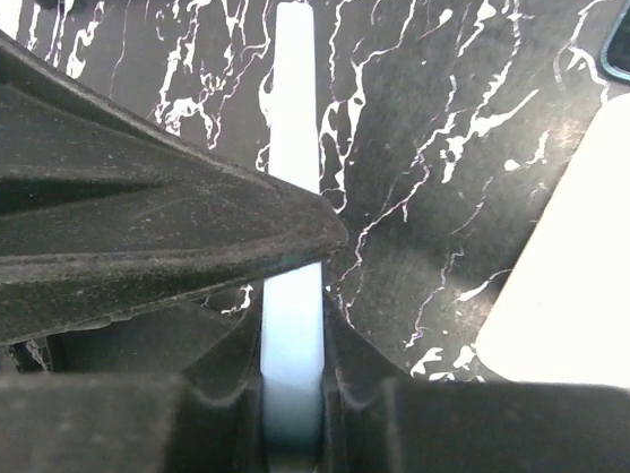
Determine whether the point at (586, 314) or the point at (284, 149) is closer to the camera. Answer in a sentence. Of the point at (586, 314) and the point at (284, 149), the one in front from the camera's view is the point at (284, 149).
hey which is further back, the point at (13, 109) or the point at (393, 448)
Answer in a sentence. Given the point at (13, 109) and the point at (393, 448), the farther one from the lens is the point at (13, 109).
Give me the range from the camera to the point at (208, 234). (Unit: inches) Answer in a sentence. The distance between the lens and the point at (208, 234) is 3.2 in.
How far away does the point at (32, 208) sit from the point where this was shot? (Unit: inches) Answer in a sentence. From where the picture was taken, the point at (32, 208) is about 3.0 in away.
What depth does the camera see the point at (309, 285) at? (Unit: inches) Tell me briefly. The point at (309, 285) sits 3.7 in from the camera.
